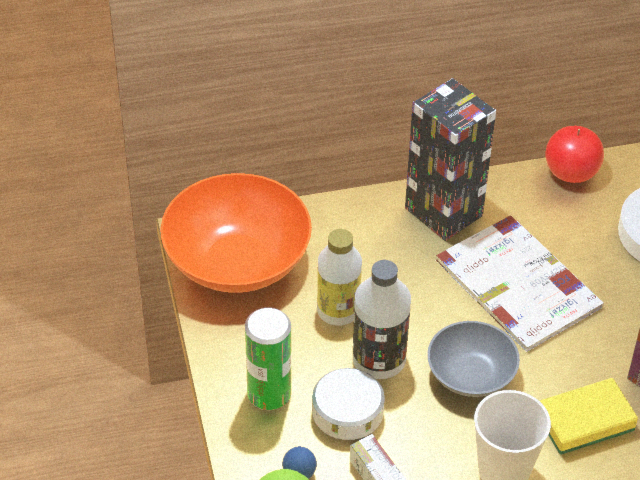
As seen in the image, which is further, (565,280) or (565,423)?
(565,280)

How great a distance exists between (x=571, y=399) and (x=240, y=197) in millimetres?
510

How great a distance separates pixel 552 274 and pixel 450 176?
0.185 meters

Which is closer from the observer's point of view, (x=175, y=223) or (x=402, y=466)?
(x=402, y=466)

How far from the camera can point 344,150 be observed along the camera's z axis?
2534 millimetres

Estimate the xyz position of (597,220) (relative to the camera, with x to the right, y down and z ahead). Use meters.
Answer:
(0.365, -0.026, 2.142)

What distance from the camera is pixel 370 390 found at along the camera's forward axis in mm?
1909

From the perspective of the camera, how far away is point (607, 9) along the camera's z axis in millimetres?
2438

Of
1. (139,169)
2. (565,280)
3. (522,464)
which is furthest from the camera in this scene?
(139,169)

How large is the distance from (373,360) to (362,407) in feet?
0.231

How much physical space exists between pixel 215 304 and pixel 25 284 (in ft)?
3.471

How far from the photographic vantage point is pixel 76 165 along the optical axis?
322.0 centimetres

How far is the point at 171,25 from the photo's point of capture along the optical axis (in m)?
2.271

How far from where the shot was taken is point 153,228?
256.7 cm

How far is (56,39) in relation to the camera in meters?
3.470

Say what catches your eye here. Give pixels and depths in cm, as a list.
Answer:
- cup (509,431): 187.2 cm
- bottle (338,278): 195.3 cm

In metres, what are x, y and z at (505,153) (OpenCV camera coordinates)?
(0.299, -0.139, 2.623)

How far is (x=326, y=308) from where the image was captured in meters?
2.002
